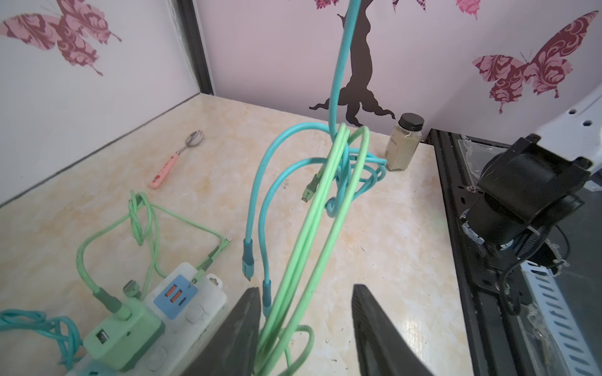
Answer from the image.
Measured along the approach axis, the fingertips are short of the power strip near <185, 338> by 6 cm.
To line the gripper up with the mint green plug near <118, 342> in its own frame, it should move 15 cm left and 10 cm down.
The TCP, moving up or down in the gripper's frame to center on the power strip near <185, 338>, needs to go 14 cm down.
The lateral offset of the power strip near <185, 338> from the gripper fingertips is 12 cm left.
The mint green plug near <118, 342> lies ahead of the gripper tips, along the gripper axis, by 3 cm.
